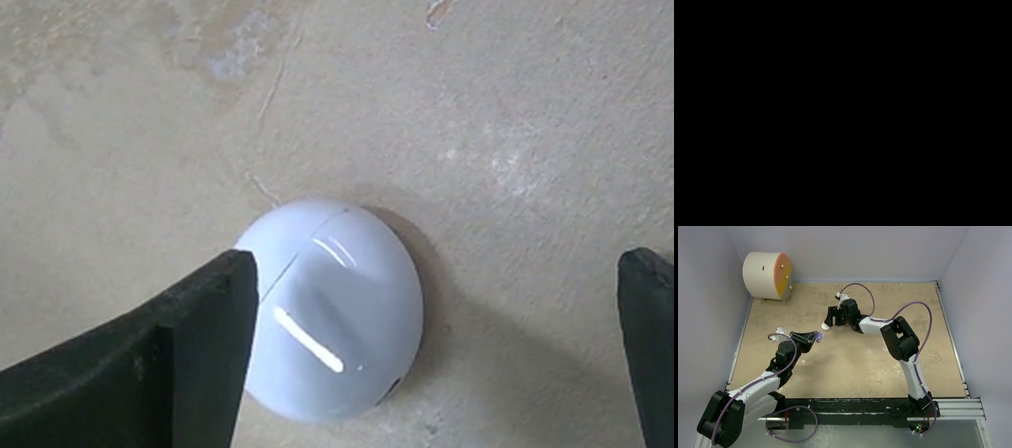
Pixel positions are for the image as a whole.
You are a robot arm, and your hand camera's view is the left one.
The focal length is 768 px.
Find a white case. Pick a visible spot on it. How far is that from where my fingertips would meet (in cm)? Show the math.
Where the fingertips would meet: at (437, 265), depth ~ 15.0 cm
White case: at (329, 308), depth ~ 16.0 cm
Ahead = object depth - fingertip depth = 16.0 - 15.0 = 1.0 cm
Right of the fingertips ~ -2.2 cm
Down from the fingertips ~ 1.0 cm
Total distance = sqrt(ahead**2 + right**2 + down**2) = sqrt(1.0**2 + (-2.2)**2 + 1.0**2) = 2.6 cm
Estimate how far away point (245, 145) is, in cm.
19.8
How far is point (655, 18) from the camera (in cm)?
15.5
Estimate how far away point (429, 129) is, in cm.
17.6
